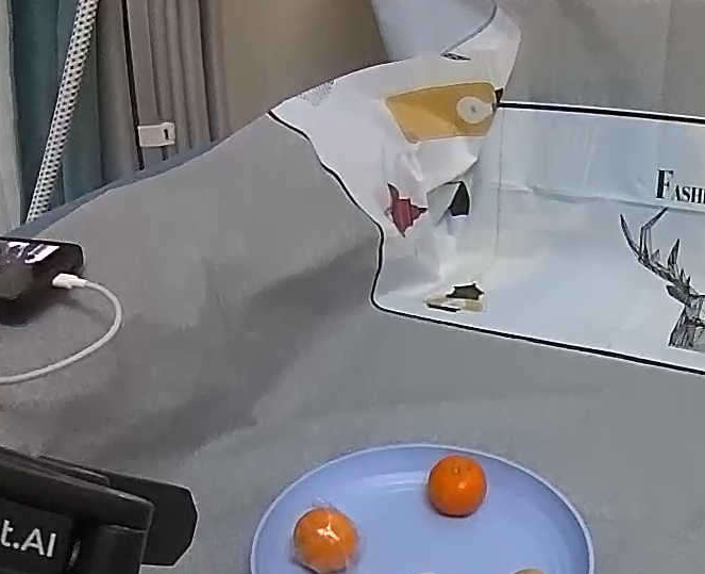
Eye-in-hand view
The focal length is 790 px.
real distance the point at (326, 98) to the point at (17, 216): 65.8 cm
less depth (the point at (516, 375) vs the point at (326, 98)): the point at (516, 375)
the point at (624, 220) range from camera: 76.9 cm
